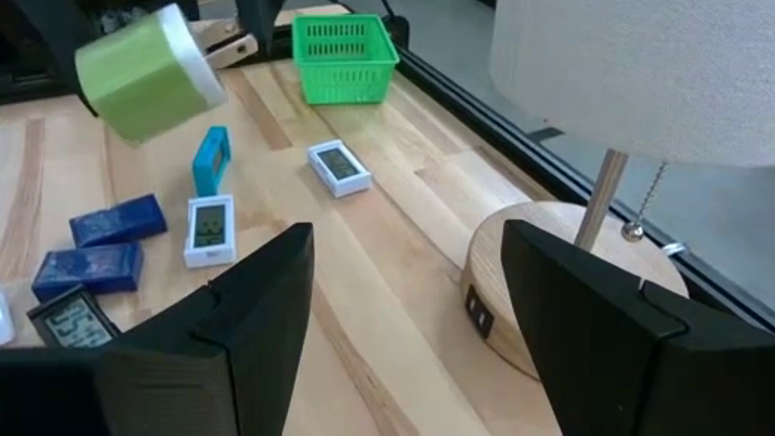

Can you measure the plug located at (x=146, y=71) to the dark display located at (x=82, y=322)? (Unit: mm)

230

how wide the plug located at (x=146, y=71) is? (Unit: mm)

35

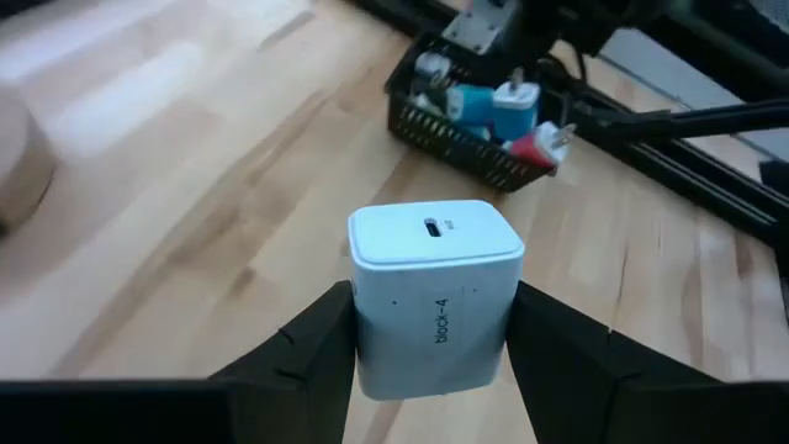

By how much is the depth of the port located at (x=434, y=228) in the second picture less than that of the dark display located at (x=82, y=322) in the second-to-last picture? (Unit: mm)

203

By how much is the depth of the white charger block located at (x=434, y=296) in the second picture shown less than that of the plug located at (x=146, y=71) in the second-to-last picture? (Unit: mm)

56

